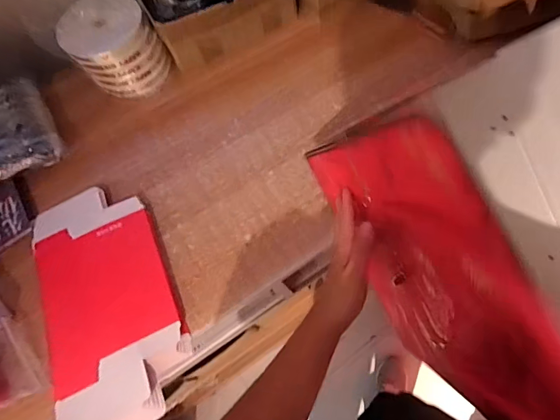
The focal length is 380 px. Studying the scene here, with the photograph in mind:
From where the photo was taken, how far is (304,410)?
38.4cm

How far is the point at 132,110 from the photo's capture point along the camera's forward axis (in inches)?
28.49

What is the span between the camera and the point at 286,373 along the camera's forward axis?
38.0cm

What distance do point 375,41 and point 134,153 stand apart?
49.3 cm

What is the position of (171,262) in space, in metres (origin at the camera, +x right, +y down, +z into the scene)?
(-0.158, 0.077, 0.610)

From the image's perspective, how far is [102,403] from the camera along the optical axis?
1.819 ft

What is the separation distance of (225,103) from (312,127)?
0.17m

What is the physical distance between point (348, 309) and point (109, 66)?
0.56m

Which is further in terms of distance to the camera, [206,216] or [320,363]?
[206,216]

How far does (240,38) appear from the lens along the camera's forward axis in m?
0.71

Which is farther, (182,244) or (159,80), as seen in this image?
(159,80)

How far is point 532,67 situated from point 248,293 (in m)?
0.46

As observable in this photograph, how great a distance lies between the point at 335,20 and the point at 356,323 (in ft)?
3.15

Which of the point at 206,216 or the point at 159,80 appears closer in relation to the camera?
the point at 206,216

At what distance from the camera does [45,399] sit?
0.59 metres

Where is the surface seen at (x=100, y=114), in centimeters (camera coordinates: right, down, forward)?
(-31.6, -17.3, 71.8)

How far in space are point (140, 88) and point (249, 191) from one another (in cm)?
29.4

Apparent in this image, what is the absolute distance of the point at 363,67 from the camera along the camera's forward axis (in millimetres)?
689

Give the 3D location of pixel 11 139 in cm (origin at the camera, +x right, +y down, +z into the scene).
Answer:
(-41.6, -11.5, 65.4)

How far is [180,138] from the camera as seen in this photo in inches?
27.45

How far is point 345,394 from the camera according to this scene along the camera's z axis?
4.139 ft

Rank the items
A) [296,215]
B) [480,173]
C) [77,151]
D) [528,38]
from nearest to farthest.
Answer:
1. [528,38]
2. [480,173]
3. [296,215]
4. [77,151]

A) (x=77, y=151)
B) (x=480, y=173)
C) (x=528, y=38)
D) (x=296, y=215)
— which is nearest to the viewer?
(x=528, y=38)
